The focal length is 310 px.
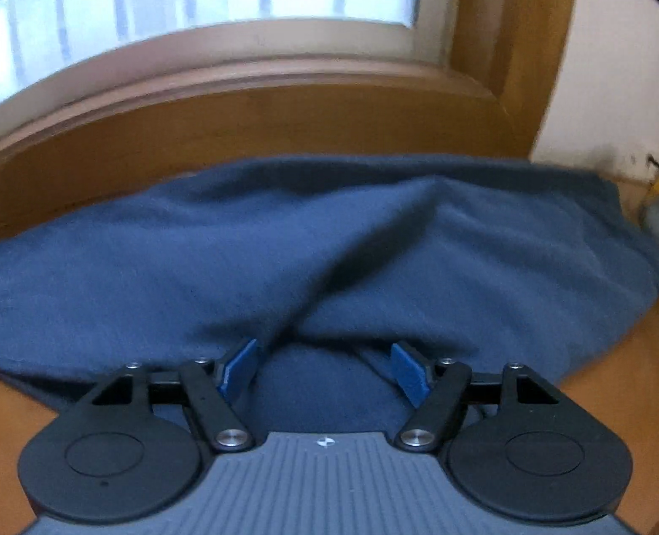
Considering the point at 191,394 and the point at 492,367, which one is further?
the point at 492,367

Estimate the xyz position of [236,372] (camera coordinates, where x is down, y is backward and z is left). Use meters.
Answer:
(0.035, -0.094, 0.031)

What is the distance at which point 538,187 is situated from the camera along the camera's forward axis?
0.269 metres

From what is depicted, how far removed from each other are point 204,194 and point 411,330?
0.194 m

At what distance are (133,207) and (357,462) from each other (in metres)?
0.267

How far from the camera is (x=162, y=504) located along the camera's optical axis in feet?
0.107

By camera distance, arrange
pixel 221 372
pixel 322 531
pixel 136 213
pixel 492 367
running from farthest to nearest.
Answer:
pixel 136 213
pixel 492 367
pixel 221 372
pixel 322 531

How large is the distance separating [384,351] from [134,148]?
0.929ft

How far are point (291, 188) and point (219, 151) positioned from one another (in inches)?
3.49

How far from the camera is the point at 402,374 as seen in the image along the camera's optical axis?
10.9 centimetres

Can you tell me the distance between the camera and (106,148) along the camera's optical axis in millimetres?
229

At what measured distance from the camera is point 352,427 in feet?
0.420

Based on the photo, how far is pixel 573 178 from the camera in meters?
0.272

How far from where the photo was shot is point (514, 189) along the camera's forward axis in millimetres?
268

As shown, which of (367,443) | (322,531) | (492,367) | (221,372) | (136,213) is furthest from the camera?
(136,213)

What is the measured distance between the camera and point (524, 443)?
4.6 cm

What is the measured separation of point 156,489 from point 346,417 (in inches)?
4.26

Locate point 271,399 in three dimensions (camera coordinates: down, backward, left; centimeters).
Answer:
(6.3, -13.6, 2.8)

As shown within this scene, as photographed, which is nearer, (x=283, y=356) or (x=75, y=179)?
(x=283, y=356)

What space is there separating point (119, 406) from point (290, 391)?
9.2cm

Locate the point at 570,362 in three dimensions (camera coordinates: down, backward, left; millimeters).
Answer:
(67, -160, -170)

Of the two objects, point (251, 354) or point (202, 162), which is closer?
point (251, 354)

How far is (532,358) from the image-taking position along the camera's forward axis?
162mm
